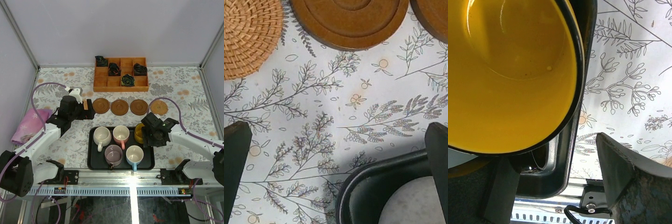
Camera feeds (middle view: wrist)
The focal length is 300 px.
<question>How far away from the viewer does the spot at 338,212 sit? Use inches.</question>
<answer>9.5</answer>
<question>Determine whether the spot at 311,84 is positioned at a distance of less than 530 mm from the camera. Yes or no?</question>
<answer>yes</answer>
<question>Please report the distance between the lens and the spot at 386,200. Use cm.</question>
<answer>27.0</answer>
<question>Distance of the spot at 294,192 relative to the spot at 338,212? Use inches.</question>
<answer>1.6</answer>
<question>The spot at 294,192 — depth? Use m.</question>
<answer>0.256</answer>
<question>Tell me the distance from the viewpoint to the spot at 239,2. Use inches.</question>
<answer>9.3</answer>
